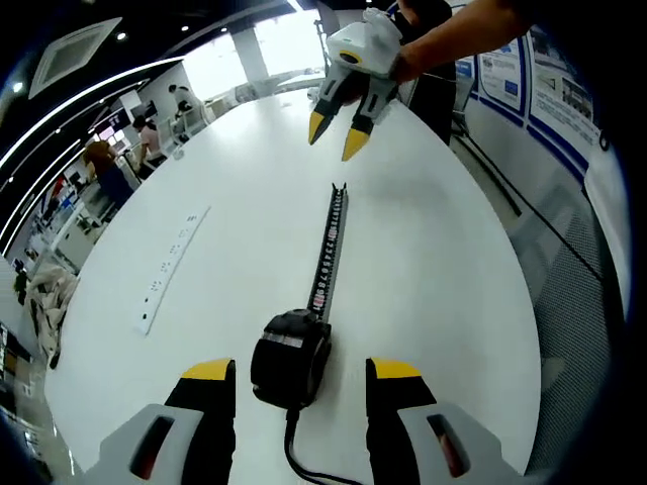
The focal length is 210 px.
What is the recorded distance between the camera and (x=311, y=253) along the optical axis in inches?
11.55

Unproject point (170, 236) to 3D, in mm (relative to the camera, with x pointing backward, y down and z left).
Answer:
(-395, -44, 297)

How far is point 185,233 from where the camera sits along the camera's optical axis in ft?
1.266

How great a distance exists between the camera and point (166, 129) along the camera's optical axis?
6.582ft

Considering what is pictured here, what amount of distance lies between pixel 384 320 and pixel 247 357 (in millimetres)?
160

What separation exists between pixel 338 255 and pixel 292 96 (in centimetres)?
145.4

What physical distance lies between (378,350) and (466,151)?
2577 mm

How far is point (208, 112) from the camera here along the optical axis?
3278 millimetres

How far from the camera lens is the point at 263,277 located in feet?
0.932

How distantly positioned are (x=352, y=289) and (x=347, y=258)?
0.153 ft

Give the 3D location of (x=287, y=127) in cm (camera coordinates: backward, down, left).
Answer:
(-67.1, -46.7, 7.1)

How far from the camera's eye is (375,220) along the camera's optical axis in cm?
30.8

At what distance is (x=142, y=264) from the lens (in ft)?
1.197

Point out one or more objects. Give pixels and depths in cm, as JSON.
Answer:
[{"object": "power strip", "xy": [167, 271], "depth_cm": 33.2}, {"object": "blade", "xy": [329, 253], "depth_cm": 27.6}, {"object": "case", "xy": [291, 356], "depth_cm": 13.6}]

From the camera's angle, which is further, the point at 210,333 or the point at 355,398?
the point at 210,333

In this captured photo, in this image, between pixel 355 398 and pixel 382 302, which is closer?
pixel 355 398

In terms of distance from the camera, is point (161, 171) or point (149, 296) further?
point (161, 171)

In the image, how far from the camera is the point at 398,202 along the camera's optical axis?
32.4 centimetres
